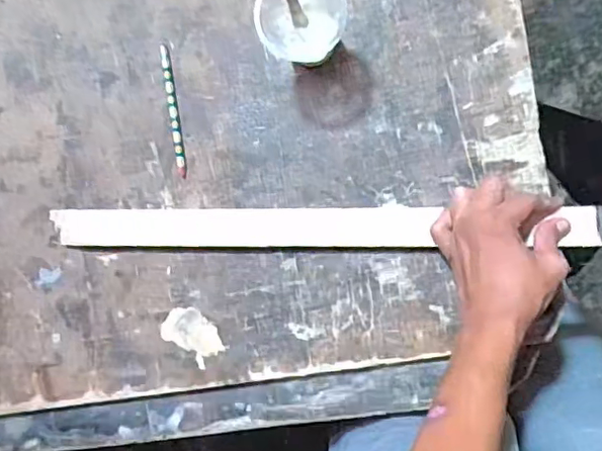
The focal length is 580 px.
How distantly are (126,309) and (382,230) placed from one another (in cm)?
26.7

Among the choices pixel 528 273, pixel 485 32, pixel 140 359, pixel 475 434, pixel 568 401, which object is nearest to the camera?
pixel 475 434

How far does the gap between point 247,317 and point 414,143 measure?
0.232m

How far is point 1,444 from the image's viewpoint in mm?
617

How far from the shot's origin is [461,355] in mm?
441

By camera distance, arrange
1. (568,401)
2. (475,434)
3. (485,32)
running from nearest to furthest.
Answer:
1. (475,434)
2. (485,32)
3. (568,401)

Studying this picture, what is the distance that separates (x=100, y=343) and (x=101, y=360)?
1.8cm

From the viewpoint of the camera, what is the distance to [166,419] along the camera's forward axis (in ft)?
1.964

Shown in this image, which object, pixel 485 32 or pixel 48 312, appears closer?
pixel 485 32

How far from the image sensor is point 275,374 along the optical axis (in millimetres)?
574

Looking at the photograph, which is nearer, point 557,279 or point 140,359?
point 557,279

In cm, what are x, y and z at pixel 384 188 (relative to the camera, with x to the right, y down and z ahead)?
(7.9, -3.5, 54.4)

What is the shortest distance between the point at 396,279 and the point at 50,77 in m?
0.393

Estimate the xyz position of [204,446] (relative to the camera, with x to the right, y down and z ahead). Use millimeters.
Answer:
(-232, 533, 1388)

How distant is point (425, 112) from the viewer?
0.534 meters

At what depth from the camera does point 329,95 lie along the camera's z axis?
1.782 ft

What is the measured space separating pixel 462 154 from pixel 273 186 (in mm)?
178

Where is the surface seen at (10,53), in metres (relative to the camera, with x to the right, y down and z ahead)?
(-0.288, -0.171, 0.566)

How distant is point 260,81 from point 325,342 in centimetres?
25.8

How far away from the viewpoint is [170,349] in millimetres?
577

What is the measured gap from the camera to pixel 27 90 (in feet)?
1.859

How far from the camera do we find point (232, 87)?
551 mm
